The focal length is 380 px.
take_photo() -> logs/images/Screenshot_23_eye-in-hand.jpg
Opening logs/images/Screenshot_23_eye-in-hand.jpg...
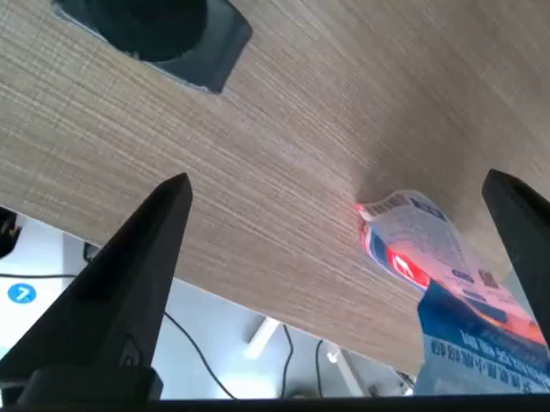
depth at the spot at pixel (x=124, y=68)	228 millimetres
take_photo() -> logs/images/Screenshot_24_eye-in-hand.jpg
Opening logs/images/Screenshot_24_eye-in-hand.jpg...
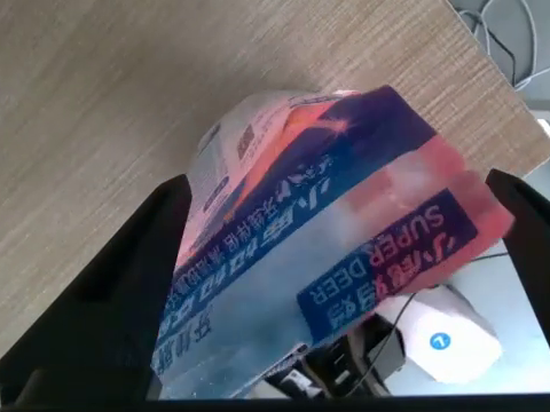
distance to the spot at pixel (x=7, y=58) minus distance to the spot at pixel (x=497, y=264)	-783 millimetres
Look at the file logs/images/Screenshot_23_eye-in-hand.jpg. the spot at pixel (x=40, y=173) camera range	240 millimetres
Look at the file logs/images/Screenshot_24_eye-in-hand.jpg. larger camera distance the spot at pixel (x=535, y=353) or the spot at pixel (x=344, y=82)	the spot at pixel (x=535, y=353)
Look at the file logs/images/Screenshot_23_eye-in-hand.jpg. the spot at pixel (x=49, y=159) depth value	238 millimetres
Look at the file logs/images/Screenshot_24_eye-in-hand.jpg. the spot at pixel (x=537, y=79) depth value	868 millimetres
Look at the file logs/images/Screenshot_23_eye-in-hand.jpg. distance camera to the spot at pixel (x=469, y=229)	340 millimetres
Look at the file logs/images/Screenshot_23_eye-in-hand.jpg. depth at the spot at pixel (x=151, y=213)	104 millimetres
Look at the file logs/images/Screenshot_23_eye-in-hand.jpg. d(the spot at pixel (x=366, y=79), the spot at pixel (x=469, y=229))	180 millimetres
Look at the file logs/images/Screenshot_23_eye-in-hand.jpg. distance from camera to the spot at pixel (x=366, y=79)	264 millimetres
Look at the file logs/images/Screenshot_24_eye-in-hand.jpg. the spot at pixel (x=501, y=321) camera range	1081 millimetres
